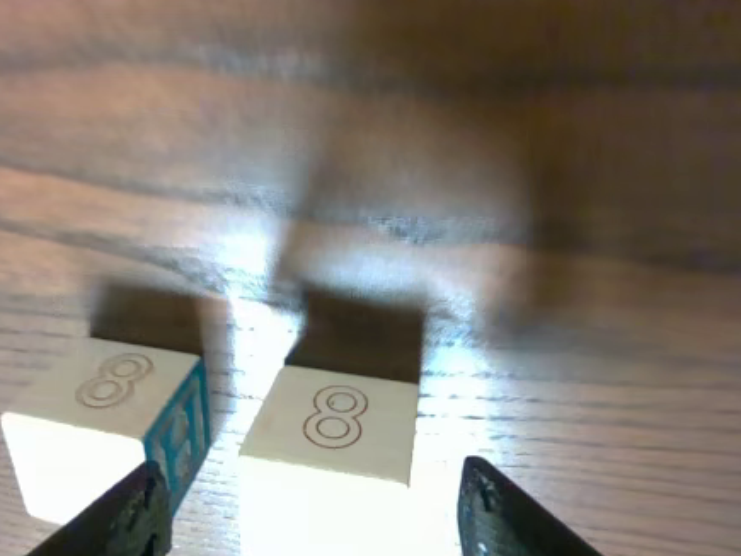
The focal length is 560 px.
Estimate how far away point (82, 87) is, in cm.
10.5
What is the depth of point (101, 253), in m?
0.121
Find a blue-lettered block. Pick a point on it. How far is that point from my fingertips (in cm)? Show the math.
Where the fingertips would meet: pixel (301, 506), depth ~ 9.5 cm
Blue-lettered block: pixel (109, 413), depth ~ 10.7 cm
Forward = object depth - fingertip depth = 10.7 - 9.5 = 1.2 cm
Right of the fingertips ~ -3.7 cm
Down from the fingertips ~ -1.3 cm
Total distance = sqrt(forward**2 + right**2 + down**2) = sqrt(1.2**2 + (-3.7)**2 + (-1.3)**2) = 4.1 cm
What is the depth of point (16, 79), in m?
0.107
